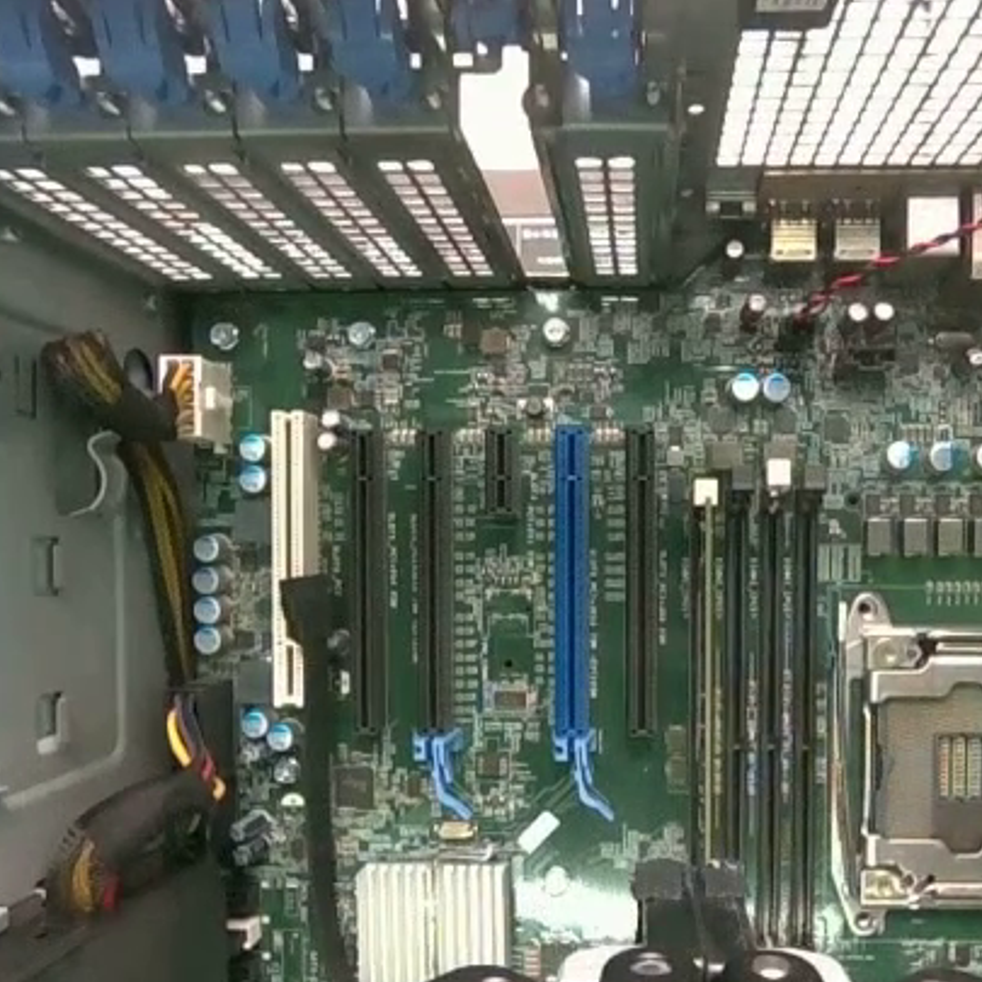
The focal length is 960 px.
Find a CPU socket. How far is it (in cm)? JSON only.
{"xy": [958, 774], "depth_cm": 28.5}
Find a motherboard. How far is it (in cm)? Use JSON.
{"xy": [728, 568], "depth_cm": 28.4}
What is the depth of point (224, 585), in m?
0.29
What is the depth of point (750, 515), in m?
0.28
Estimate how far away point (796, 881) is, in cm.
28.6
